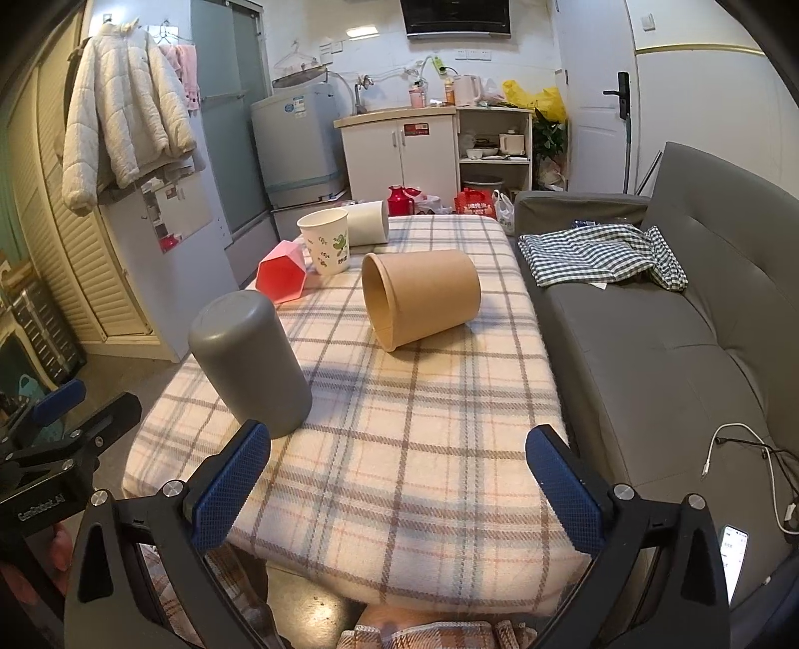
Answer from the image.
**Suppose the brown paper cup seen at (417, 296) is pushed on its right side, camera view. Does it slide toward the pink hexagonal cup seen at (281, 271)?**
yes

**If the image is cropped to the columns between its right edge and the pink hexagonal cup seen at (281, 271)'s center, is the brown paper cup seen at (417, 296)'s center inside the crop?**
yes

